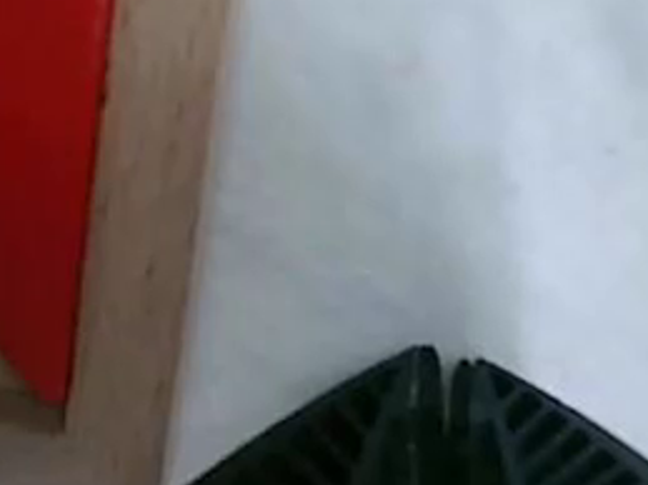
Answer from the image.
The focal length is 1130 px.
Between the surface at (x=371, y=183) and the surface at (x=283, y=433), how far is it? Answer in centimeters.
2.9 cm
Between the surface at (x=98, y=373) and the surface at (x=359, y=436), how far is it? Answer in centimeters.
2.8 cm
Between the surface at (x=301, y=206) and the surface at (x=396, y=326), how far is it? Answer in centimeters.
1.8 cm
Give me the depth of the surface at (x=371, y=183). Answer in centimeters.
12.3 cm
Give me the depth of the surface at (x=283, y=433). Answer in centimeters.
11.0 cm
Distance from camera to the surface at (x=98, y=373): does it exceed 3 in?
Yes
